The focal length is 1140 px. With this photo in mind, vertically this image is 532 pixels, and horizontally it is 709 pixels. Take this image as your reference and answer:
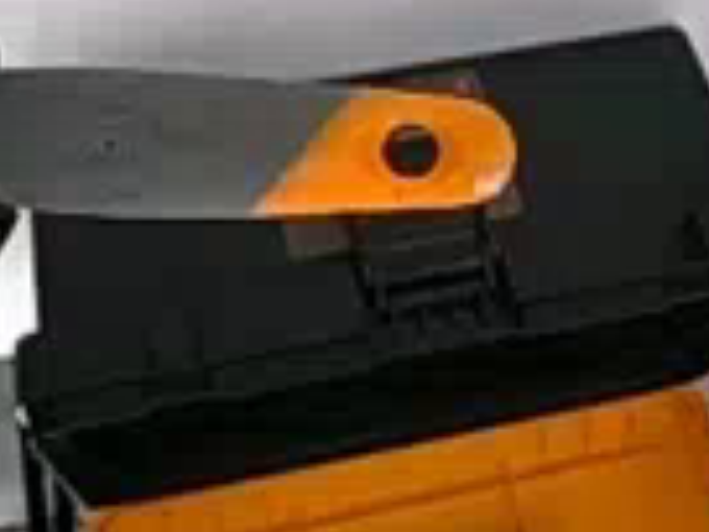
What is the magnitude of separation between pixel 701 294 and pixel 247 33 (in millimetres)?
229

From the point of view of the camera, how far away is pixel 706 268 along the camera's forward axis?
19.90 inches

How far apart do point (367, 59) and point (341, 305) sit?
123 mm

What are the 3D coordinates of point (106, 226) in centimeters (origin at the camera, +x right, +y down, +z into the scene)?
(-10.9, -1.8, 50.1)

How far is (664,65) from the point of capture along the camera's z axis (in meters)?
0.55

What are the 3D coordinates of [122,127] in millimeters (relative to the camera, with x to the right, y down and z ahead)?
(-38, -23, 183)

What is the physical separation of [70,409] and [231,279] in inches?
3.35

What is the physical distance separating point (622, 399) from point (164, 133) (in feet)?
1.70

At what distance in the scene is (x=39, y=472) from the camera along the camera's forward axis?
1.74 metres

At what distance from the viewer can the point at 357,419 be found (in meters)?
0.64

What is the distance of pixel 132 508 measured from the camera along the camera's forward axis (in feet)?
2.13

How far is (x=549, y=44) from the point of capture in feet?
1.81

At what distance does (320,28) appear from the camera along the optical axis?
19.62 inches

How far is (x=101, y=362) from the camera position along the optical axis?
0.47 metres

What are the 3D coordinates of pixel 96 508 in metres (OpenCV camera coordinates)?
(-0.131, 0.122, 0.591)

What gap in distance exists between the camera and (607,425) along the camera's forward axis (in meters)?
0.70
